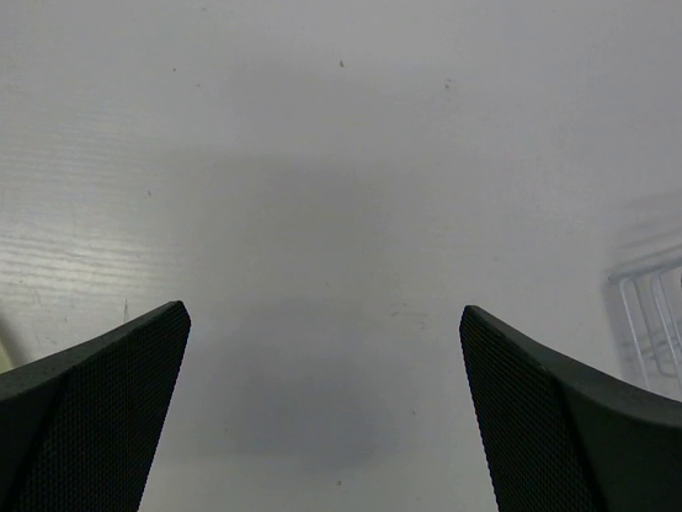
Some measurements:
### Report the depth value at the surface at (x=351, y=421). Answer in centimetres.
29.6 centimetres

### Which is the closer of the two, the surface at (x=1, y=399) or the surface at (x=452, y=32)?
the surface at (x=1, y=399)

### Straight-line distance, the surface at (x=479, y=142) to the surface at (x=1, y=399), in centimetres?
32.9 centimetres

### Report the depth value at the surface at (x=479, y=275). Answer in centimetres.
33.6 centimetres

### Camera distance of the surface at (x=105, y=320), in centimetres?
25.7 centimetres

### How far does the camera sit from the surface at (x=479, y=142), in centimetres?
34.7 centimetres

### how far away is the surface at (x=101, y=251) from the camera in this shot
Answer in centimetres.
25.9 centimetres

